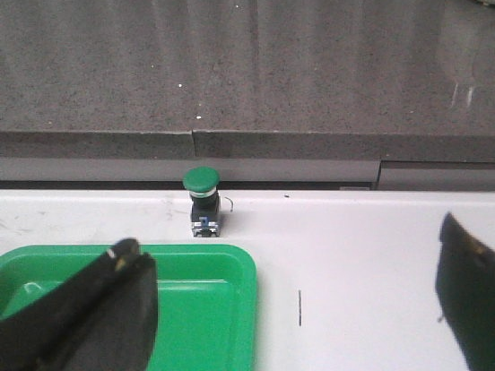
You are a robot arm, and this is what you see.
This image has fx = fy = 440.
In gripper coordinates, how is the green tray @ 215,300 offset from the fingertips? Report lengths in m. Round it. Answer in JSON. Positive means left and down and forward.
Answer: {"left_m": 0.07, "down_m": 0.22, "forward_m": 0.26}
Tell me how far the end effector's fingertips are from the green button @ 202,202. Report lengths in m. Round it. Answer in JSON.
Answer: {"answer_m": 0.37}
